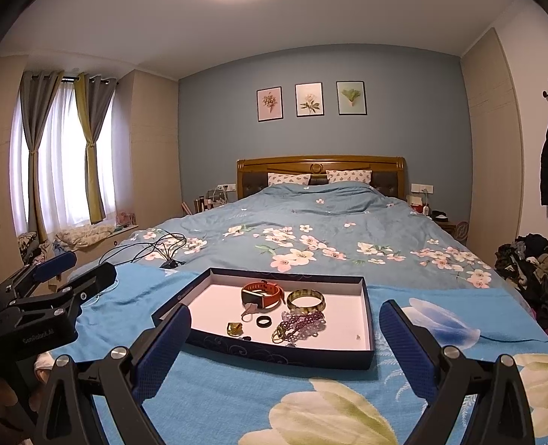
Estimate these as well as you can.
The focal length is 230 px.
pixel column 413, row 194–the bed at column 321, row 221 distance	5.1 ft.
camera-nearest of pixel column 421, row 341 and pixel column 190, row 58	Pixel column 421, row 341.
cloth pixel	column 222, row 398
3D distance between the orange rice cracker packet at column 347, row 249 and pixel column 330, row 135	Not in view.
